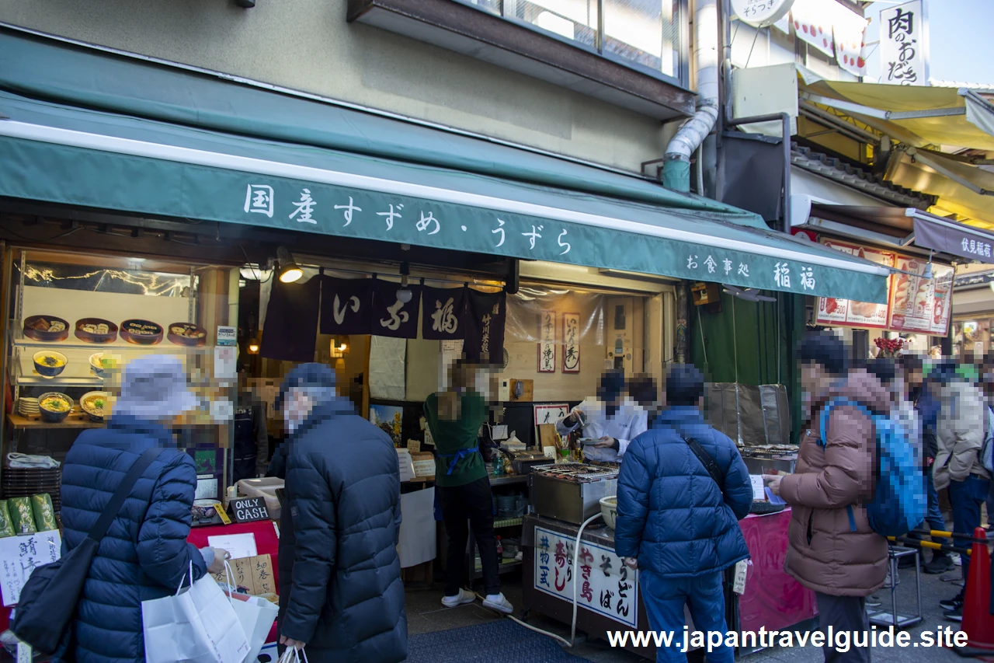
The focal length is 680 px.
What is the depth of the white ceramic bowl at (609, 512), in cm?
519.9
